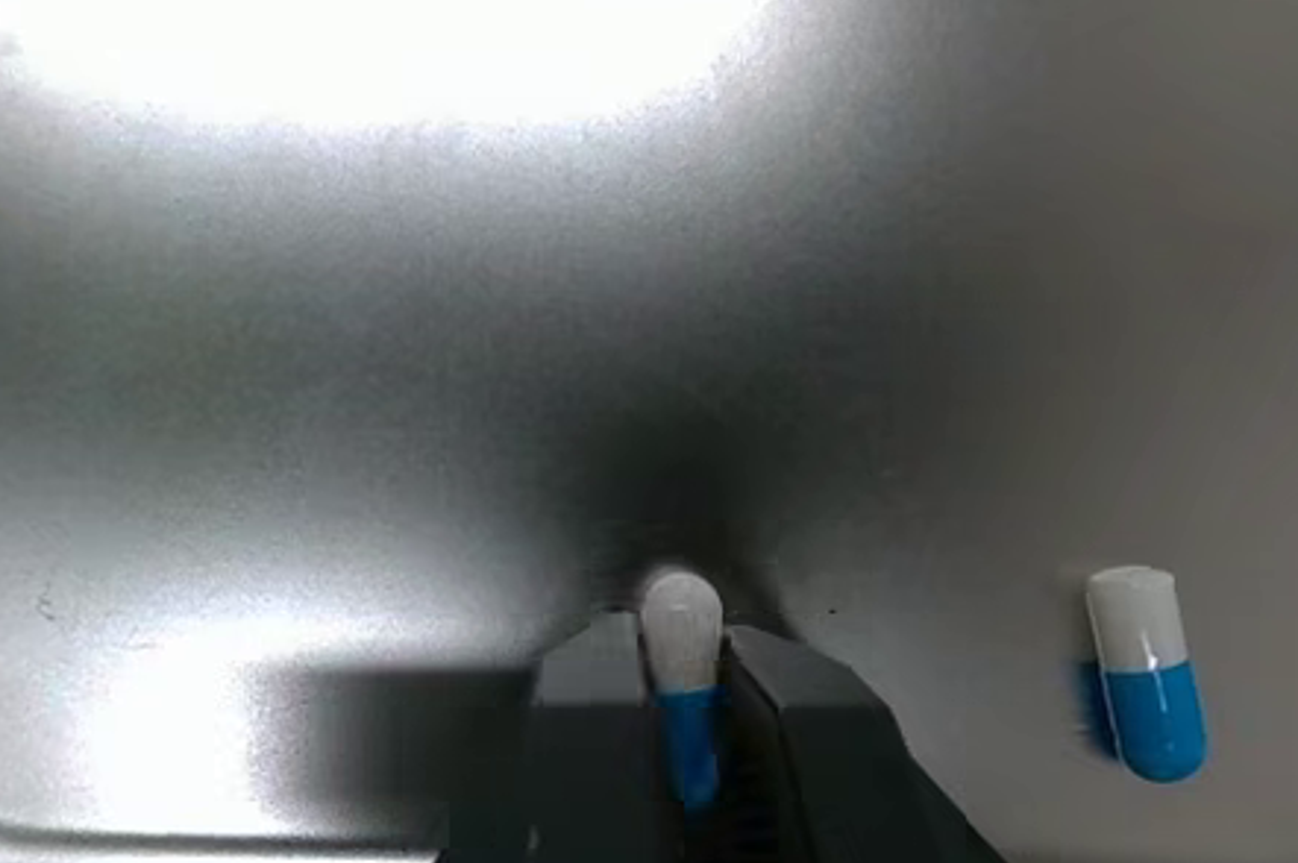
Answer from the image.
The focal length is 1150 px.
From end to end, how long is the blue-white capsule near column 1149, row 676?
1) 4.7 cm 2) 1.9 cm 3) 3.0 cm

2)

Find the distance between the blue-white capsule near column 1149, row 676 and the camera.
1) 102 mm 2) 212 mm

1)

